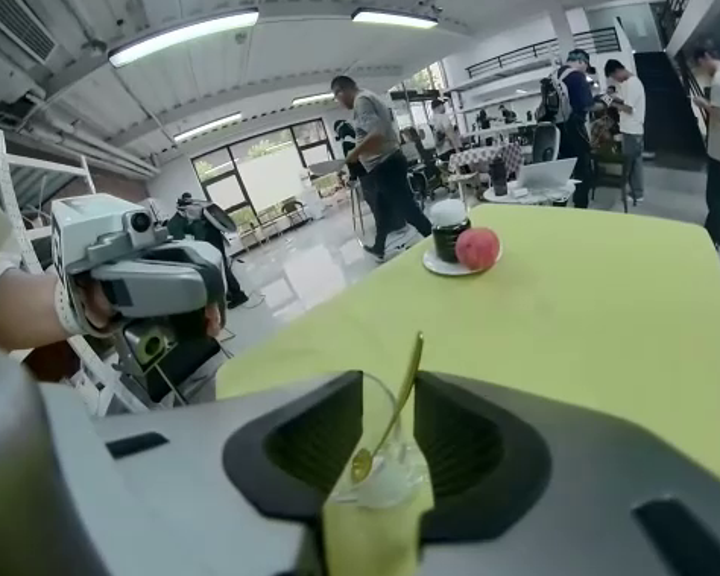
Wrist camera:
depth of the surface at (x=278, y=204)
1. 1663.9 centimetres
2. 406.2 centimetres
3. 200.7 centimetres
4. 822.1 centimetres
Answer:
2. 406.2 centimetres
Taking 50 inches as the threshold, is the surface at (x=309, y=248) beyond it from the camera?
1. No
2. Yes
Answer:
2. Yes
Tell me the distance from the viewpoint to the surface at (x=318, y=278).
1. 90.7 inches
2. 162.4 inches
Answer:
1. 90.7 inches
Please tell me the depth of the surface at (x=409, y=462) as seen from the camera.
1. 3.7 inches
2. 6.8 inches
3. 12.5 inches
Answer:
2. 6.8 inches
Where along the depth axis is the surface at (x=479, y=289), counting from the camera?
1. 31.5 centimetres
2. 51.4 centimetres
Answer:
1. 31.5 centimetres
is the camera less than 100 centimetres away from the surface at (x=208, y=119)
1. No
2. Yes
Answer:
1. No
